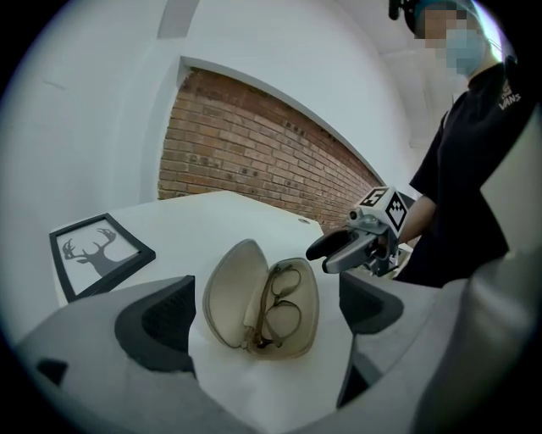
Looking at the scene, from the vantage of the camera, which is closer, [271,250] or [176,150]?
[271,250]

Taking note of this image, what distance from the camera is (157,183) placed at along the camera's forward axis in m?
0.58

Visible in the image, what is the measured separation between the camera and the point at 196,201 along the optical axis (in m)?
0.46

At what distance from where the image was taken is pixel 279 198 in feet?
3.31

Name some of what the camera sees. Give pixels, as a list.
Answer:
- case (262,307)

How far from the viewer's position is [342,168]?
1222 mm

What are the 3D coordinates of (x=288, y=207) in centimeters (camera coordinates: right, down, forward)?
(14.3, -6.7, 108.1)

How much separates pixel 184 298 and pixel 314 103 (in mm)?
1050

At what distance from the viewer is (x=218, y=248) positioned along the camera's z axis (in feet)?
0.84

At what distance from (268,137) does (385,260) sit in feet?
2.88

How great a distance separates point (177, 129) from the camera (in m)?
0.53

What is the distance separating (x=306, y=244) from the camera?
1.341 feet

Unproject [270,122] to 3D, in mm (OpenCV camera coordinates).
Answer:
(-7, -615, 740)

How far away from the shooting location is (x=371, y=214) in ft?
0.63

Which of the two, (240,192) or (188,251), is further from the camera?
(240,192)

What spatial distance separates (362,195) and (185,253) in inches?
82.49

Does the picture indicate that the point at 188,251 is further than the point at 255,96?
No

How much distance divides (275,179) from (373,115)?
4.322 feet
